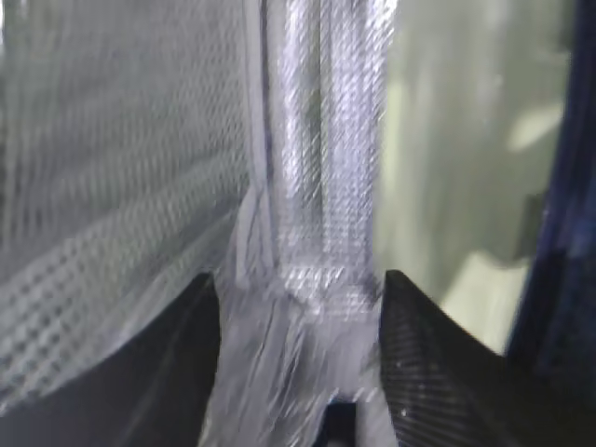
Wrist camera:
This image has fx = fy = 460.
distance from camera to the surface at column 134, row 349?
Looks like 8.1 cm.

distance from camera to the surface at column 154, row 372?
Looks like 7.4 cm.

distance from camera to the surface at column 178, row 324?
Looks like 9.0 cm.

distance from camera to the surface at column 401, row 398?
Looks like 9.8 cm.

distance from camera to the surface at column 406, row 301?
Looks like 10.0 cm.

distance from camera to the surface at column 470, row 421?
Looks like 6.2 cm.

